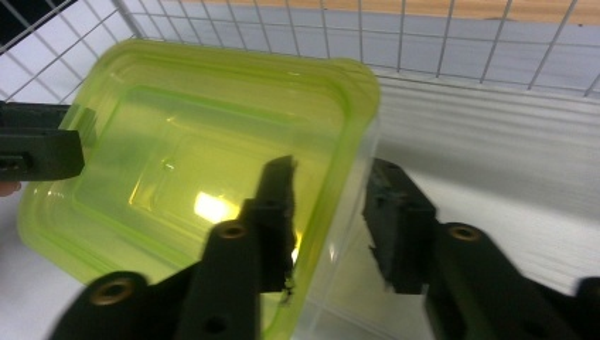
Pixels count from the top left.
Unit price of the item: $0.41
which one closer to camera, the spot at column 522, row 234 or the spot at column 198, row 126? Answer: spot at column 522, row 234
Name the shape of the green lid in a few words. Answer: rounded rectangle
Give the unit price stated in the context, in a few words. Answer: $0.41
I want to know how far the spot at column 198, row 126 is from the spot at column 92, row 274. [metres] Digits only. Answer: 0.085
distance the spot at column 389, row 223 and the tilted container at column 184, row 142
[metres] Digits only. Answer: 0.122
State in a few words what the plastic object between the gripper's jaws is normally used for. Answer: storing food
Along the optical axis, what's the offset from the spot at column 389, row 223 to the tilted container at column 184, row 142 in metres? Digits only. Answer: 0.084
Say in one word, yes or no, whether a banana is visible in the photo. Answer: No
